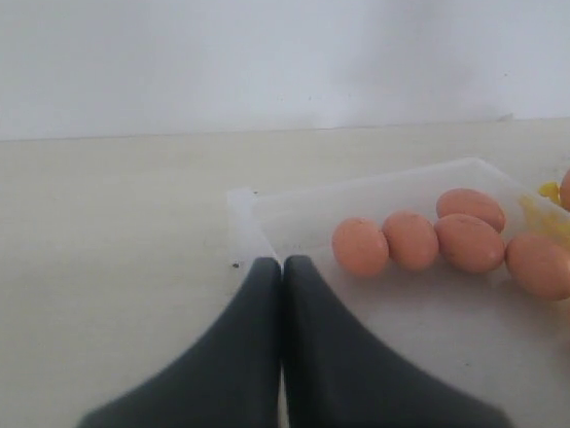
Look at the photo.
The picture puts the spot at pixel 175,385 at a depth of 6.6 cm.
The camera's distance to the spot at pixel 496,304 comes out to 38.5 cm.
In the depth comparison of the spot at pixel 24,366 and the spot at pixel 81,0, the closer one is the spot at pixel 24,366.
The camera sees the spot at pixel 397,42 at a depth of 64.7 cm.
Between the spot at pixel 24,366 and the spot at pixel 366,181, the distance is 29.8 cm.
